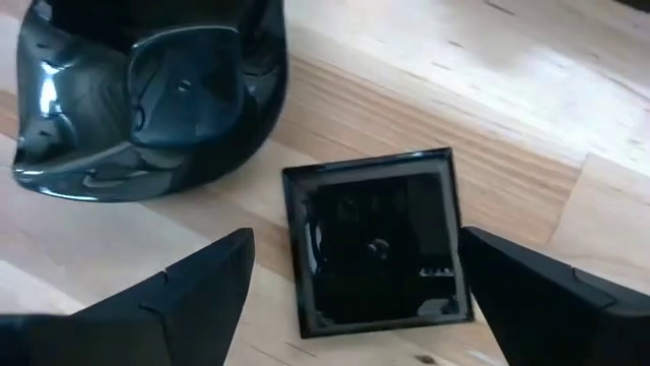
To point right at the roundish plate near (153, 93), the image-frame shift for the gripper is up.
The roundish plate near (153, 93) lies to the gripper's left.
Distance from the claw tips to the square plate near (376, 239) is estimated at 1 centimeter.
